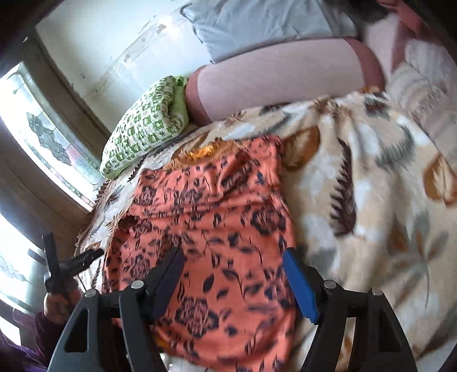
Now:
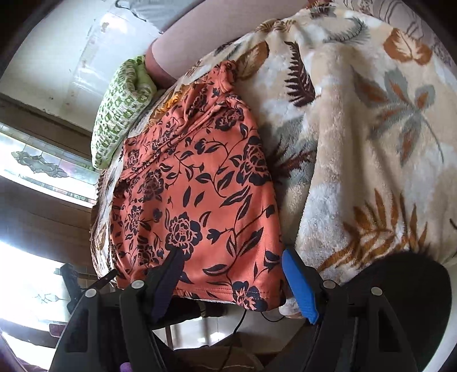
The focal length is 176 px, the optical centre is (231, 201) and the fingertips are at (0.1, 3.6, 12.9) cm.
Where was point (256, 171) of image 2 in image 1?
[286, 297]
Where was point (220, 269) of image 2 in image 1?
[232, 359]
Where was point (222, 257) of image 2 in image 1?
[238, 354]
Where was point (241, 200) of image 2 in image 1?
[265, 314]
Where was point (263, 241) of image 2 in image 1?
[275, 351]
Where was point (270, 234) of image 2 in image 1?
[283, 349]
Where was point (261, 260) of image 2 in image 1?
[269, 362]
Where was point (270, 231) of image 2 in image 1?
[284, 347]
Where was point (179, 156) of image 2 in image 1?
[207, 237]
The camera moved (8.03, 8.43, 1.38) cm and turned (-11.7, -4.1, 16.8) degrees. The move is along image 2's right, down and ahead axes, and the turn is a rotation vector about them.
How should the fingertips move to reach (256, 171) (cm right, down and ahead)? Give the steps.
Match in image 1: (286, 297)
Lens distortion: too large to triangulate
Estimated depth: about 18.6 cm
Right of the camera = (x - centre x) * depth / focal length = (256 - 231) * 18.6 / 176 = 2.6 cm
Down from the camera = (y - centre y) * depth / focal length = (171 - 201) * 18.6 / 176 = -3.2 cm
From the fingertips = (right, down, depth) - fingertips = (2.6, -3.2, 18.6) - (0.1, 3.6, 12.9) = (2.5, -6.8, 5.7) cm
Would the fingertips close on that exact spot? no
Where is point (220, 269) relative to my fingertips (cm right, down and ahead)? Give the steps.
Match in image 1: (232, 359)
Lens distortion: too large to triangulate
Estimated depth: about 17.6 cm
Right of the camera: about -1.1 cm
Down from the camera: about 7.1 cm
From the fingertips = (right, down, depth) - fingertips = (-1.1, 7.1, 17.6) - (0.1, 3.6, 12.9) = (-1.2, 3.5, 4.7) cm
Would the fingertips close on that exact spot? no
